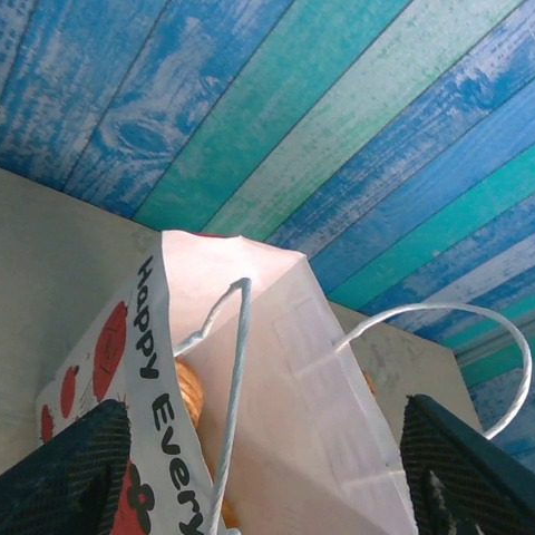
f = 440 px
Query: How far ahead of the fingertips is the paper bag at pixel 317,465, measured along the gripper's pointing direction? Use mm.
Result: 128 mm
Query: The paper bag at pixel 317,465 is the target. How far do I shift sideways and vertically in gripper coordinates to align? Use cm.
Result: 3.5 cm right, 17.6 cm down
